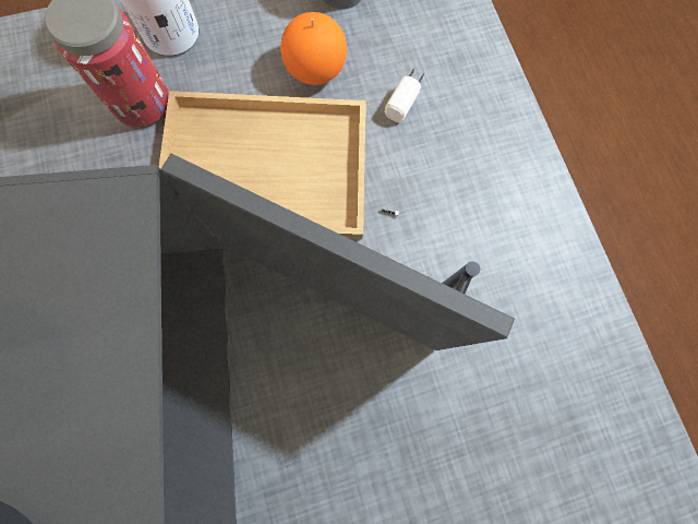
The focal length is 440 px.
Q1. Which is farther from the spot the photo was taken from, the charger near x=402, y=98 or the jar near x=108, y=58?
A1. charger

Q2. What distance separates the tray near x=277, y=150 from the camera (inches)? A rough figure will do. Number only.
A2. 20

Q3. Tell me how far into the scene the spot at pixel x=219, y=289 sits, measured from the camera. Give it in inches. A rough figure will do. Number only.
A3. 18

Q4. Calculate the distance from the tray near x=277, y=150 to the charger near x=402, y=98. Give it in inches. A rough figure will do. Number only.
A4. 6

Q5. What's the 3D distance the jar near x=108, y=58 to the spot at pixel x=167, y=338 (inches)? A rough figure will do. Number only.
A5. 10

